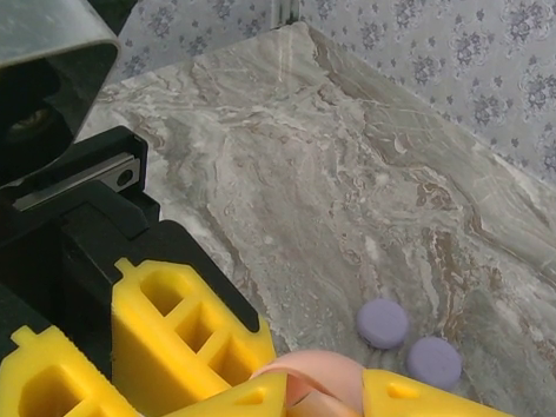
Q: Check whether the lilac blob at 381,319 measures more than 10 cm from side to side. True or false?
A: false
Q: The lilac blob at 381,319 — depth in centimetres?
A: 43.5 cm
